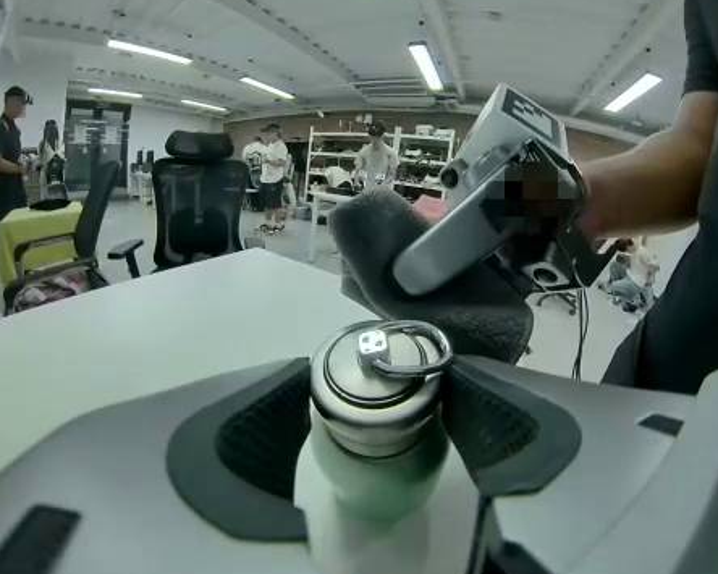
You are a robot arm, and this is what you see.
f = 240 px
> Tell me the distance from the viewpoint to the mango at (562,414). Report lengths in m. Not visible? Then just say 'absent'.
absent
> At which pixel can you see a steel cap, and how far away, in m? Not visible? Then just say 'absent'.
(375,380), 0.08 metres
